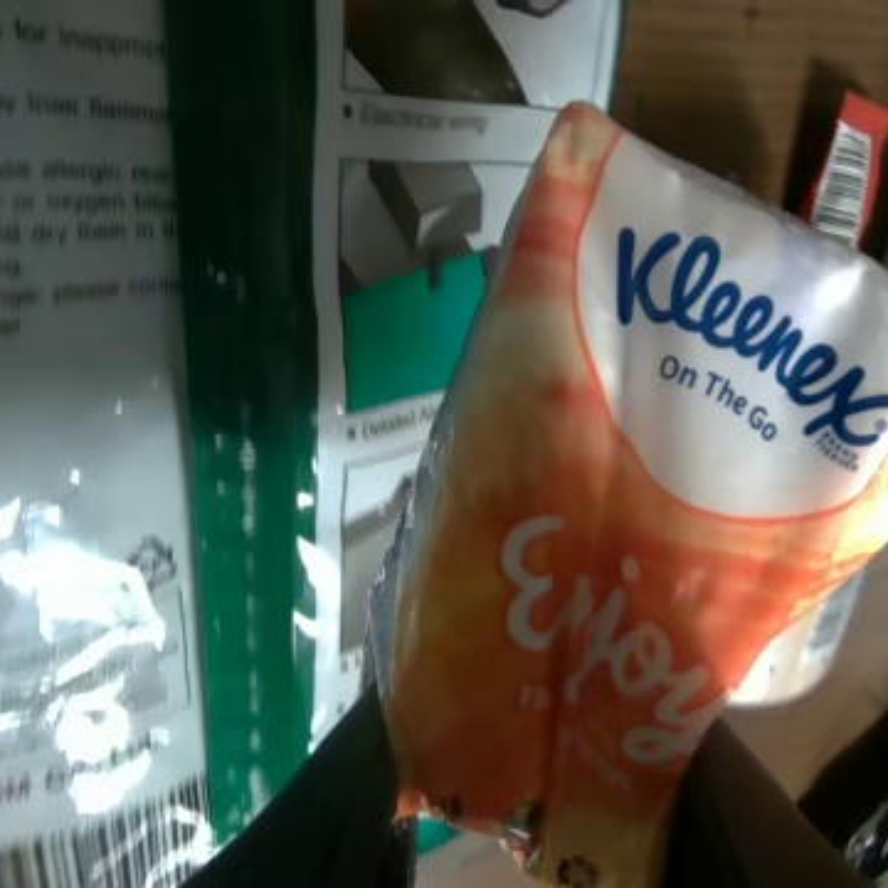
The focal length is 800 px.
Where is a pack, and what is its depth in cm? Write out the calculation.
Position in the image: (706, 497)
Endpoints: (479, 827), (805, 229)
Size in the image = √((805 - 479)² + (827 - 229)²) = 681 px
Real size ≈ 6.5 cm
Depth = focal length × real size / size in the image = 800 × 6.5 / 681 = 7.6 cm
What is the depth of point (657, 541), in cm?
7.3
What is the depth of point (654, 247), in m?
0.072
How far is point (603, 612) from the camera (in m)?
0.075
